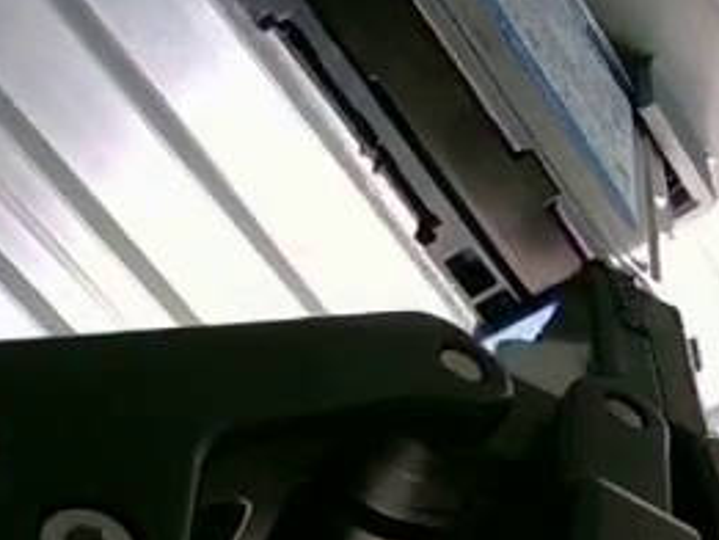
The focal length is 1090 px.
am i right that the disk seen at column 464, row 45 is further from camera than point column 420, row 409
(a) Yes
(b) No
a
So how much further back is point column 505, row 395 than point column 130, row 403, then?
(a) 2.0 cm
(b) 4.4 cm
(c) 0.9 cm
a
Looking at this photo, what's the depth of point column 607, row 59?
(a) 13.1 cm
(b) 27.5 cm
b
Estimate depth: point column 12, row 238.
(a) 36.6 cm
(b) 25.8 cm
a
